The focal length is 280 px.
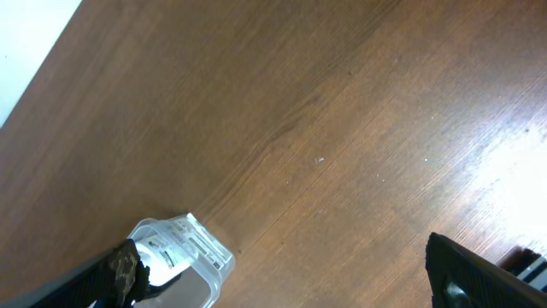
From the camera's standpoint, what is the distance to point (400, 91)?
365 millimetres

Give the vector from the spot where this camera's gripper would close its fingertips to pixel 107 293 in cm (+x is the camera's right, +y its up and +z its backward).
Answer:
(-4.5, -0.4, 2.0)

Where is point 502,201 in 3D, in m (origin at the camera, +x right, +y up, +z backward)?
(0.287, -0.060, -0.341)

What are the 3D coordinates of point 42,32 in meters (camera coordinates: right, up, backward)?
(-0.404, 0.212, -0.485)

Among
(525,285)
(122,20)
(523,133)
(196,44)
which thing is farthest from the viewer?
(122,20)

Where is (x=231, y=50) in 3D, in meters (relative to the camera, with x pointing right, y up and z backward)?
(-0.060, 0.153, -0.416)

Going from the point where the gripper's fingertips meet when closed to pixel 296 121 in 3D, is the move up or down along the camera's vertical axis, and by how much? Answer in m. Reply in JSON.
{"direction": "up", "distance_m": 0.080}

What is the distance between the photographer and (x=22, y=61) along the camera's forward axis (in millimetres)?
494

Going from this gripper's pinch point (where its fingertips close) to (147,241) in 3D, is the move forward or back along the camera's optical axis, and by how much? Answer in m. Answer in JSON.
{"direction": "forward", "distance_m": 0.239}

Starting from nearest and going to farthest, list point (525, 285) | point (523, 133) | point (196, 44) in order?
point (525, 285)
point (523, 133)
point (196, 44)

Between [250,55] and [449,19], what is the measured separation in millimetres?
266

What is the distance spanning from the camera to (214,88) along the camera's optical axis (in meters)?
0.422

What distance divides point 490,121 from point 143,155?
0.496m

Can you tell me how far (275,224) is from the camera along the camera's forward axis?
403 mm

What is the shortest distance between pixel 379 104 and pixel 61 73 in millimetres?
535

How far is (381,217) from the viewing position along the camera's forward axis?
0.372 metres

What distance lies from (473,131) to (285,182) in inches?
9.91

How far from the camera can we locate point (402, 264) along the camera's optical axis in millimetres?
366

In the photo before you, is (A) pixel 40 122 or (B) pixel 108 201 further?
(A) pixel 40 122

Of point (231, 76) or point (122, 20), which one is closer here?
point (231, 76)

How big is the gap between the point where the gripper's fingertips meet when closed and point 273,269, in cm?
33.9

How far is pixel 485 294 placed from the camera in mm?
66

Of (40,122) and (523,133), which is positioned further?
(40,122)

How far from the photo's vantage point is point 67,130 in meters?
0.484

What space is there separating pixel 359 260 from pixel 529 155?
245 millimetres

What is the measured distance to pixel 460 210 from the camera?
351 millimetres

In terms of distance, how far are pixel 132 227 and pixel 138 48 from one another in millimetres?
294
